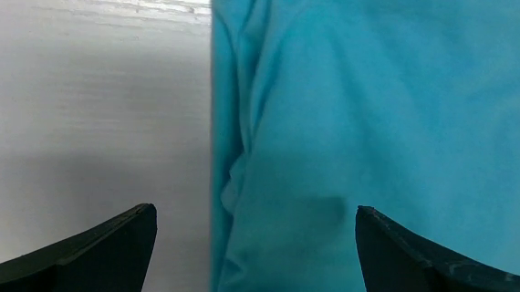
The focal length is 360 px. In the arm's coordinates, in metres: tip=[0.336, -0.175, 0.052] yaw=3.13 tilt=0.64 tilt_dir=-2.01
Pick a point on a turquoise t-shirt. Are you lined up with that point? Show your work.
Turquoise t-shirt: pixel (383, 88)
Where the gripper would land if lowered vertically: (241, 193)
Offset right in the image ≈ 0.070 m
Offset up in the image ≈ 0.048 m
Image right, in the arm's axes = (cos(yaw), sin(yaw)) = (cos(3.13), sin(3.13)) = (-1.000, 0.012)
Image up, in the arm's axes = (-sin(yaw), cos(yaw)) = (-0.012, -1.000)
Move = offset right × image right + offset up × image up = 0.070 × (-1.000, 0.012) + 0.048 × (-0.012, -1.000) = (-0.071, -0.047) m
New position = tip + move = (0.336, -0.175) + (-0.071, -0.047) = (0.265, -0.222) m
Distance to move = √((-0.071)² + (-0.047)²) = 0.085 m
Lined up (within 0.02 m)? 0.085 ≥ 0.02, so no
